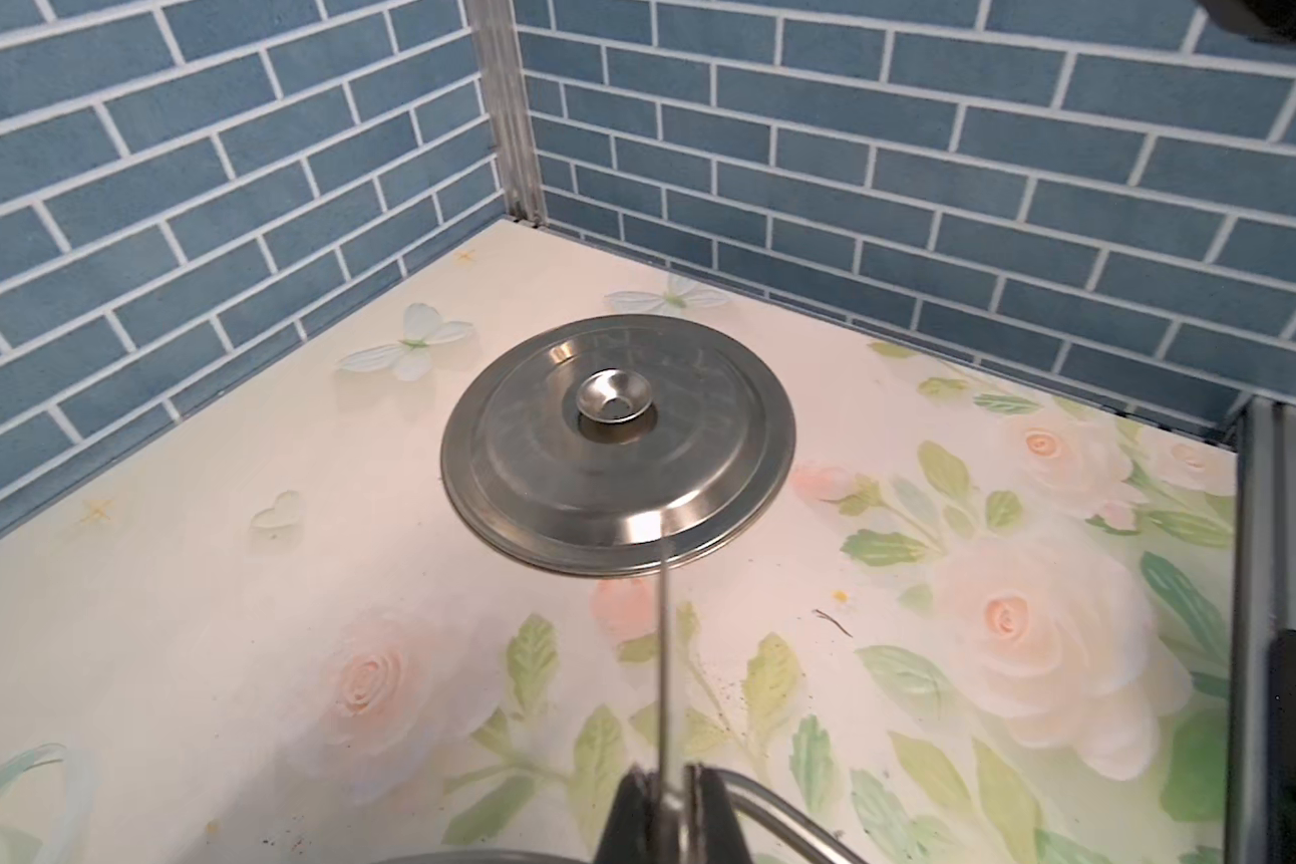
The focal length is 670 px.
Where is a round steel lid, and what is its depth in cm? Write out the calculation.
Location: (615, 458)
Edges: (442, 445), (792, 445)
Span in pixels = 792 - 442 = 350 px
Actual span ~ 25.4 cm
Distance = focal length * actual span / span in pixels = 670 * 25.4 / 350 = 48.6 cm
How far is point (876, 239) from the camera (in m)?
0.587
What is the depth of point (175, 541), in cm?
45.0
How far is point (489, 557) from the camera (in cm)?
43.2
